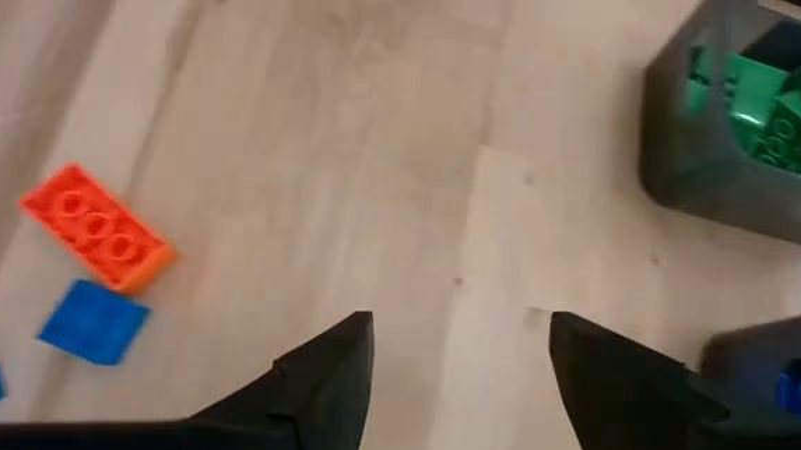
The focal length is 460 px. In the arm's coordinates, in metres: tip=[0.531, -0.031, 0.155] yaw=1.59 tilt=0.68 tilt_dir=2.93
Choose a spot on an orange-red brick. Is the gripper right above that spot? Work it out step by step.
Orange-red brick: pixel (95, 228)
Going straight down, the gripper lands at: (394, 364)
Offset right in the image: about -0.155 m
Offset up in the image: about 0.062 m
Image right, in the arm's axes = (cos(yaw), sin(yaw)) = (cos(1.59), sin(1.59)) = (-0.019, 1.000)
Image up, in the arm's axes = (-sin(yaw), cos(yaw)) = (-1.000, -0.019)
Move = offset right * image right + offset up * image up = -0.155 * (-0.019, 1.000) + 0.062 * (-1.000, -0.019) = (-0.059, -0.156) m
New position = tip + move = (0.531, -0.031) + (-0.059, -0.156) = (0.472, -0.187) m
Length of the move = sqrt((-0.059)^2 + (-0.156)^2) = 0.167 m
Lined up (within 0.02 m)? 0.167 >= 0.02, so no
